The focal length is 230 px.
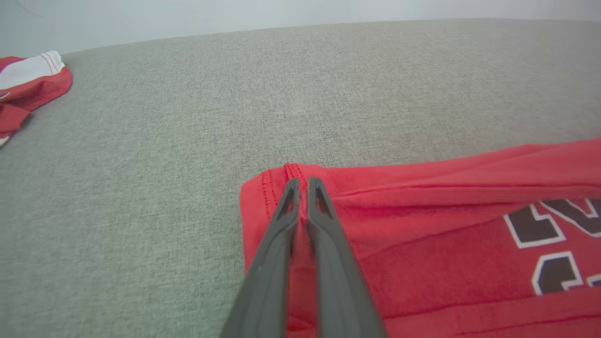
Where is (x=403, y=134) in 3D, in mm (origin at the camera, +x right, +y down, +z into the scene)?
(70, -31, 157)

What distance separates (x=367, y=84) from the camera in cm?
18.8

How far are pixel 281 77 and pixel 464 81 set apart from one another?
16.0cm

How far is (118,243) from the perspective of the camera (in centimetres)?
12.0

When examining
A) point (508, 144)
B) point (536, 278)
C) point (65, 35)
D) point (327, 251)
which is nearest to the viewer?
point (327, 251)

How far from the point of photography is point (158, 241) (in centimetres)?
12.1

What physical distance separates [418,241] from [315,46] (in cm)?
20.9

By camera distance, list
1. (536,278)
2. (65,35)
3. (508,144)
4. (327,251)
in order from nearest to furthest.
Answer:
1. (327,251)
2. (536,278)
3. (508,144)
4. (65,35)

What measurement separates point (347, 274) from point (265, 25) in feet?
1.577

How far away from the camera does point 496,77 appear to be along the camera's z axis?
0.645 ft

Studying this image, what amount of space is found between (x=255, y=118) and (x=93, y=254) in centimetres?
12.7

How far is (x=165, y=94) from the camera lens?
0.614 ft

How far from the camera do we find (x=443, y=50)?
22.5 cm

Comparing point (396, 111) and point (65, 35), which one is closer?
point (396, 111)

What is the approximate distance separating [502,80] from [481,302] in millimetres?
196

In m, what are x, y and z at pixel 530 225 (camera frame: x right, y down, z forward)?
(0.130, 0.027, 0.123)

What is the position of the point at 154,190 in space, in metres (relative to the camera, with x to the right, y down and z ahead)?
(-0.091, 0.007, 0.137)

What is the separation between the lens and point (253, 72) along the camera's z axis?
0.201 metres

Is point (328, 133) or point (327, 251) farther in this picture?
point (328, 133)

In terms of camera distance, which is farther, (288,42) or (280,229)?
(288,42)

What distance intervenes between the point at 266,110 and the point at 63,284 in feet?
0.521

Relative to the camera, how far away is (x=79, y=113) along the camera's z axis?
0.180 m

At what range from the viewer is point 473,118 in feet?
0.546
